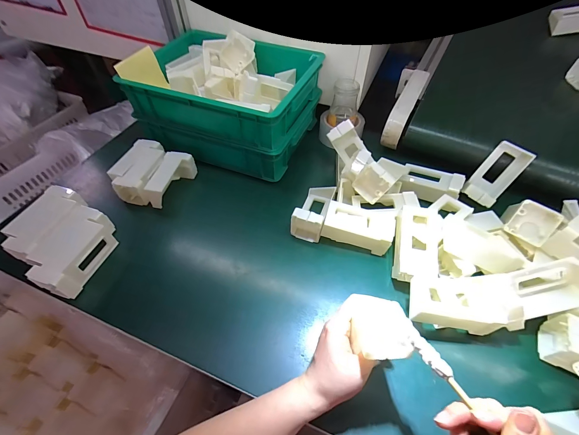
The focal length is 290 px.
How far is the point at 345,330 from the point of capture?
313 millimetres

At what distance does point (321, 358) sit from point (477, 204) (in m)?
0.40

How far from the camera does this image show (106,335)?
0.53m

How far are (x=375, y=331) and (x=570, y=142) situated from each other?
516 millimetres

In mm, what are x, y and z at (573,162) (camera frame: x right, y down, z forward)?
(482, -93, 484)

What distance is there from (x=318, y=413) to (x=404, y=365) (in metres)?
0.14

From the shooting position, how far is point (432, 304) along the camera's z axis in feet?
1.24

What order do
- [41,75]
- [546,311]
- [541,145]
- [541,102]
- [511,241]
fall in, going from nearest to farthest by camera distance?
[546,311] < [511,241] < [541,145] < [541,102] < [41,75]

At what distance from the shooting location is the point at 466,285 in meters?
0.39

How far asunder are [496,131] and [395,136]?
0.582 feet

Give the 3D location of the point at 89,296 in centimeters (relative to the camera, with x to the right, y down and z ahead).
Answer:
(-31.0, 12.3, 44.3)

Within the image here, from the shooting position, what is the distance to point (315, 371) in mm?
310

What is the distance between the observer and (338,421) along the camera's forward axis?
331mm

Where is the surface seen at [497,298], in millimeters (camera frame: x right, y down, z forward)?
(265, 103, 364)

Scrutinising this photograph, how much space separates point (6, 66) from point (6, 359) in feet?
2.92

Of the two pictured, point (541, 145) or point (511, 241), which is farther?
point (541, 145)

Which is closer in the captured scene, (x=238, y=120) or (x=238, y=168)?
(x=238, y=120)

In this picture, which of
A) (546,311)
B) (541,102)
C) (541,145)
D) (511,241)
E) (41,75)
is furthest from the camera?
(41,75)

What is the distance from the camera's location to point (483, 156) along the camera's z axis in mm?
522

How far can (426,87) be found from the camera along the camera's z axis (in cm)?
59.9

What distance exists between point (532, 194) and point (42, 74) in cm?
148.5

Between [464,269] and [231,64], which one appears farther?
[231,64]

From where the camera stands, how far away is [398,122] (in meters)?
0.56
